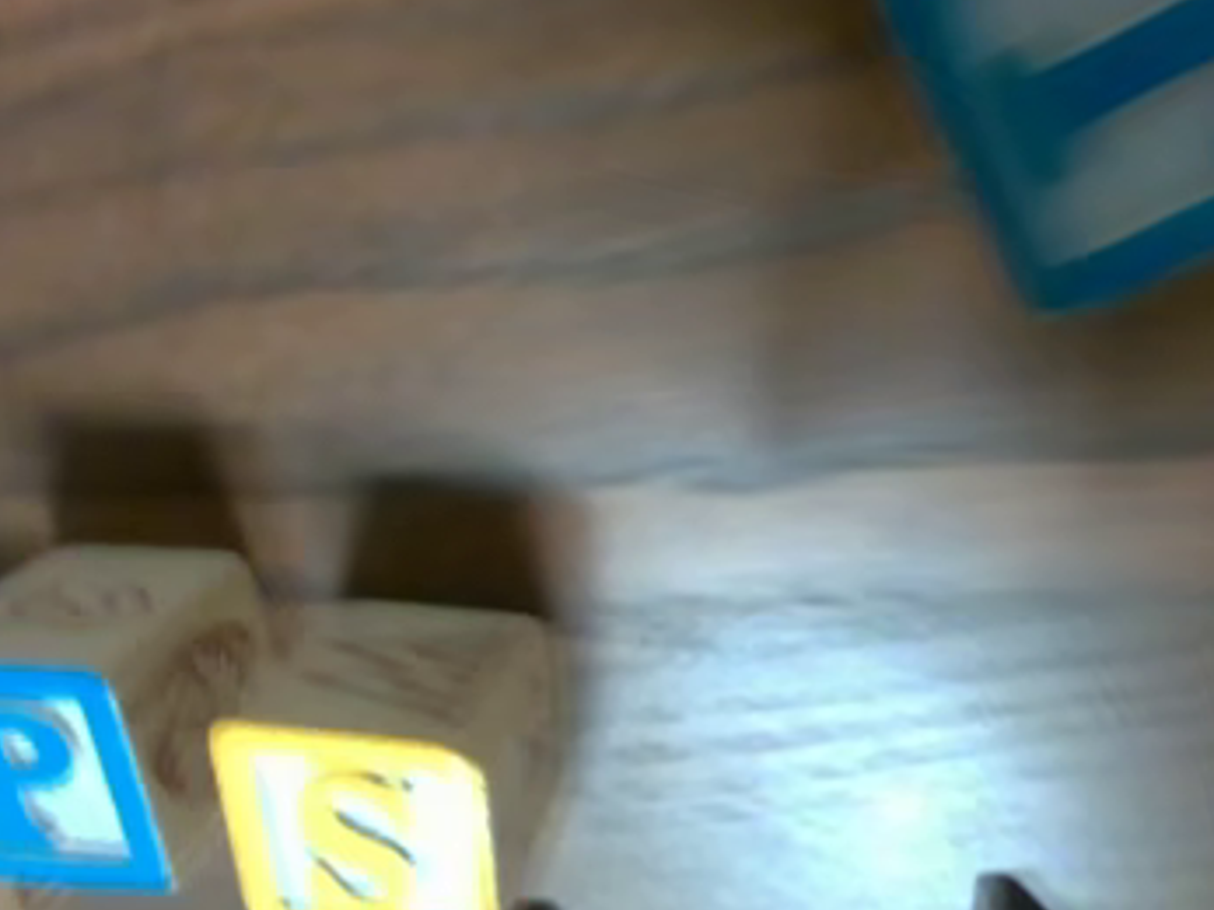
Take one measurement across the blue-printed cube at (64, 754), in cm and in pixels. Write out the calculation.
Real size ≈ 4.3 cm
Edges: (57, 883), (76, 548)
Size in pixels = √((76 - 57)² + (883 - 548)²) = 336 px
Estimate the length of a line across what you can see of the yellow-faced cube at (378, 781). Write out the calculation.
Real size ≈ 3.8 cm
Edges: (216, 767), (547, 797)
Size in pixels = √((547 - 216)² + (797 - 767)²) = 332 px
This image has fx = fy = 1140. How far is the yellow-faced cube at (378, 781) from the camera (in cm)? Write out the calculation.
Distance = focal length · real size / size in pixels = 1140 · 3.8 / 332 = 13.0 cm
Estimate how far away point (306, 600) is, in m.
0.150
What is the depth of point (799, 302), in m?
0.124
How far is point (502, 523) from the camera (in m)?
0.140
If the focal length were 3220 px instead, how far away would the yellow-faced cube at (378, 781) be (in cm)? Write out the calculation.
Distance = focal length · real size / size in pixels = 3220 · 3.8 / 332 = 36.9 cm
